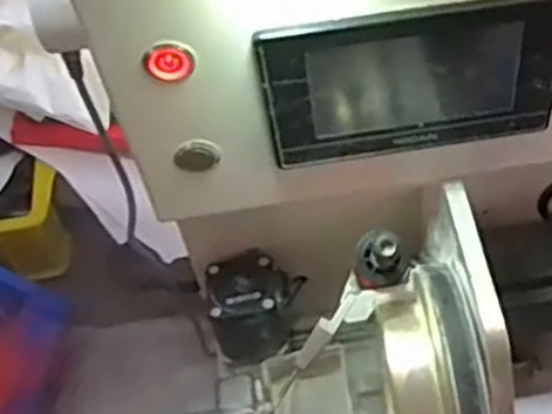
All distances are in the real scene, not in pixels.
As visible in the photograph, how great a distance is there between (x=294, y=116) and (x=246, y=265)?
0.159 m

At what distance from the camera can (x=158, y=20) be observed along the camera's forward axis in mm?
350

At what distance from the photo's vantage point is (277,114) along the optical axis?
1.262ft

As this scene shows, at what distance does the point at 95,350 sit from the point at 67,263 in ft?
0.310

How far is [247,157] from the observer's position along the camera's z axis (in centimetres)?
41.5

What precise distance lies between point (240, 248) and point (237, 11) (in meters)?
0.219

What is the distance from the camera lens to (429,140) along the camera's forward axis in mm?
406

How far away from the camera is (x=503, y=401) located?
0.362 m

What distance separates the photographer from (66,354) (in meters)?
0.606

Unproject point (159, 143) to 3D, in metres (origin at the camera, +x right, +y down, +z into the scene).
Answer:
(-0.053, -0.030, 0.403)

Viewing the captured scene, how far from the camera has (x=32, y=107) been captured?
2.016ft

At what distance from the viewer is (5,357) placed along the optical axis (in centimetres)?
57.4

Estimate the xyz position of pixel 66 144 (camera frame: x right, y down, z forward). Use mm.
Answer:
(-160, -49, 677)

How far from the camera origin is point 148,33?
1.160 ft

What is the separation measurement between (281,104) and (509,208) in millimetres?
216

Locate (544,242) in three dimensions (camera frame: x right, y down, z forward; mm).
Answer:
(160, 21, 480)
